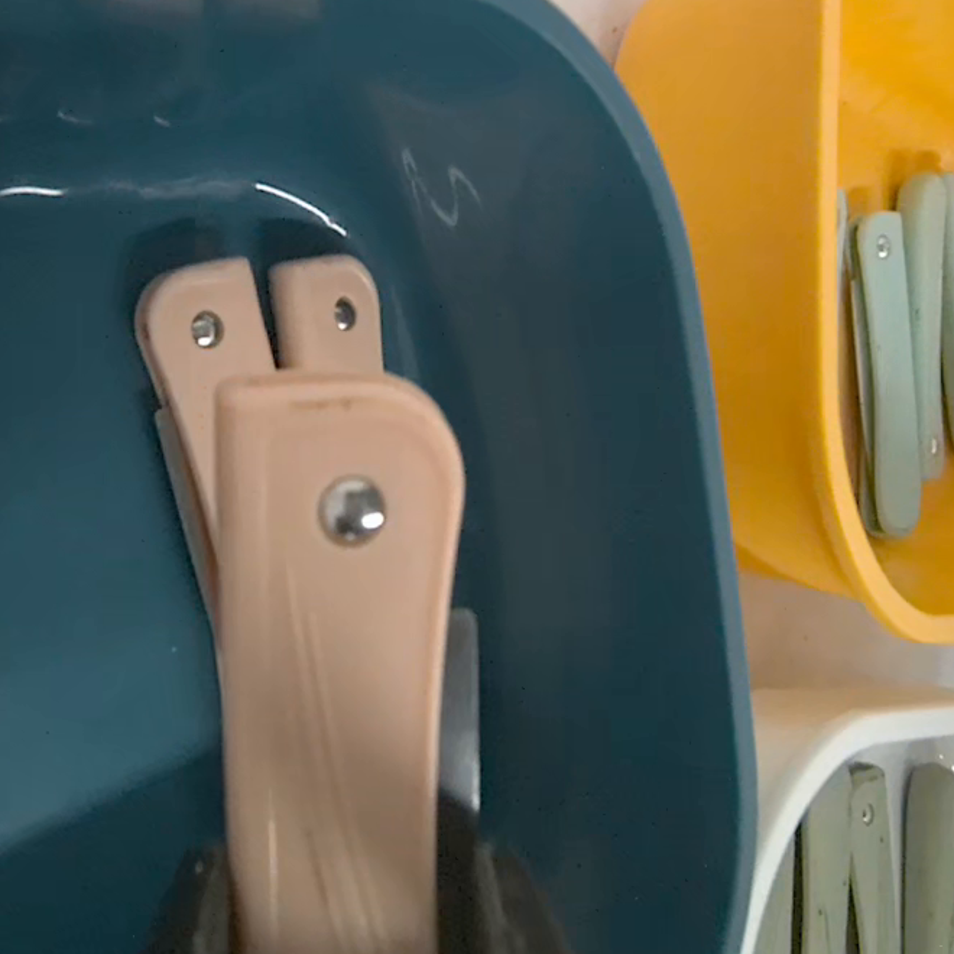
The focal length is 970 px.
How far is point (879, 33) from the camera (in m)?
0.285
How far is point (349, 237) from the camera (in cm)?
18.7
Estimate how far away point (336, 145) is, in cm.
16.7
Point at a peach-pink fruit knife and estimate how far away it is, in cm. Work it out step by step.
Position in the image: (337, 655)
Edges: (226, 788), (434, 787)
Apparent size = √((434 - 226)² + (788 - 787)²) = 208 px
Real size ≈ 1.8 cm
Distance from the camera = focal length × real size / apparent size = 970 × 1.8 / 208 = 8.4 cm
